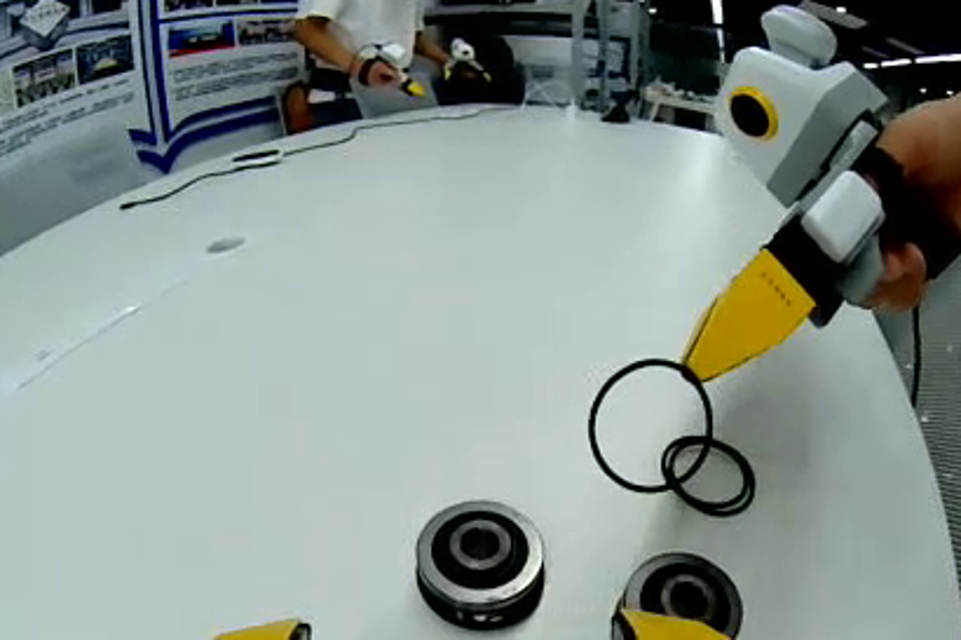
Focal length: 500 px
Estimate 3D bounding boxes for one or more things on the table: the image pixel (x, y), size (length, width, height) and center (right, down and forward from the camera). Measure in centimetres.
- round metal bearing: [479, 563], [4.1, 4.0, 2.1], [0.1, 8.2, 14.8] cm

